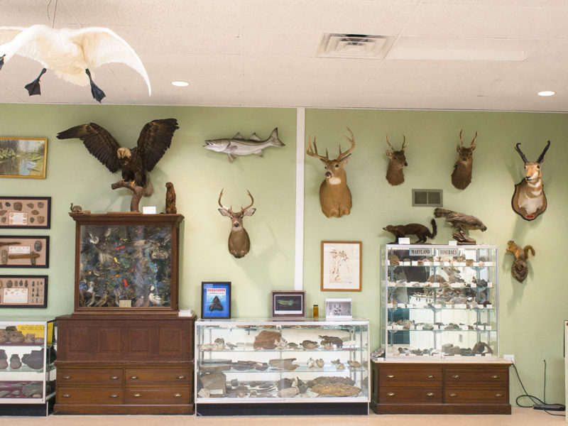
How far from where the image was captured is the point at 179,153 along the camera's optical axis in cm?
604

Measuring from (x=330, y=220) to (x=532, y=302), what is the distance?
7.81ft

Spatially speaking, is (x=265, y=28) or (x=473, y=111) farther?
(x=473, y=111)

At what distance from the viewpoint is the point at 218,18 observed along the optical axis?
3.79 metres

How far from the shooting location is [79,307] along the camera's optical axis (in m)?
5.60

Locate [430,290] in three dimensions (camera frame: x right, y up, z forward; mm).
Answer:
(1528, -810, 5824)

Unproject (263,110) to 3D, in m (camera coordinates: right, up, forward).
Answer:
(-0.23, 1.12, 6.10)

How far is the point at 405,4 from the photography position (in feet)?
11.6

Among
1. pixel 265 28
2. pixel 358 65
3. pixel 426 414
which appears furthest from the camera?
pixel 426 414

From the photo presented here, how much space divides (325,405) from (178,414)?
145 cm

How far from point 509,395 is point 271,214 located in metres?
3.16

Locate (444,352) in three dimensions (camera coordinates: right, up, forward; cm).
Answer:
(165, -144, 577)

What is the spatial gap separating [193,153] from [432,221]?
106 inches

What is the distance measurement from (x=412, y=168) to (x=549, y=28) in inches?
95.3

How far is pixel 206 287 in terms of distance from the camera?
5875 millimetres

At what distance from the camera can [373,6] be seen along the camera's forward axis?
3.58 metres

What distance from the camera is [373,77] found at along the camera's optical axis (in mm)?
5062

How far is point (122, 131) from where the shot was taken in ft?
19.7

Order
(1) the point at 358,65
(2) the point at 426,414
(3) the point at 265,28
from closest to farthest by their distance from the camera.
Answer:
(3) the point at 265,28, (1) the point at 358,65, (2) the point at 426,414

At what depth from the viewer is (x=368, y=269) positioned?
606 centimetres

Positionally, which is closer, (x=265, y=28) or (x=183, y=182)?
(x=265, y=28)

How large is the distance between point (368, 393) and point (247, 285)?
5.45 feet
